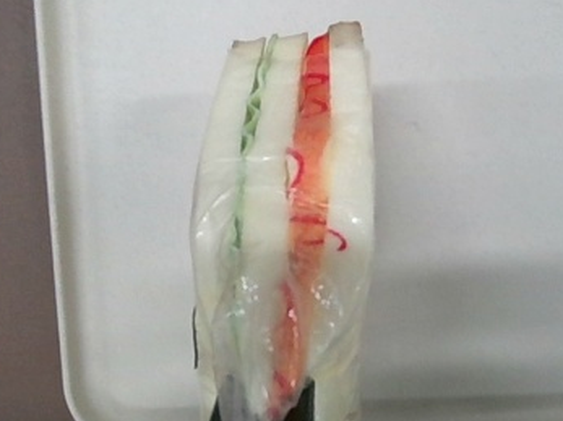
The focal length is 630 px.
distance camera the spot at (461, 329)
In cm, please. Answer in JSON.

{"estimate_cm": 28.9}

Tell me the distance from the viewpoint to the spot at (313, 188). In cm, please. Answer in JSON.

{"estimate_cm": 16.9}

please estimate depth for the spot at (344, 282)
In cm, please. Answer in JSON.

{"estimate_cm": 16.0}

camera to the spot at (163, 33) distance pls
In cm, please. Answer in JSON.

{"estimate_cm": 28.1}

How far off is the spot at (445, 52) from whoever took this picture (cm)? Answer in JSON.

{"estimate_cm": 27.6}

Report the depth value at the spot at (505, 18). In cm, please. Answer in JSON.

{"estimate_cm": 27.3}

What's the z-distance of the spot at (41, 274) from the camera (cm)? Answer in JSON.

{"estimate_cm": 29.8}

Estimate the real-world distance between the spot at (505, 18) and the spot at (41, 274). In cm, please. Answer in JSON.

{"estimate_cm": 24.1}

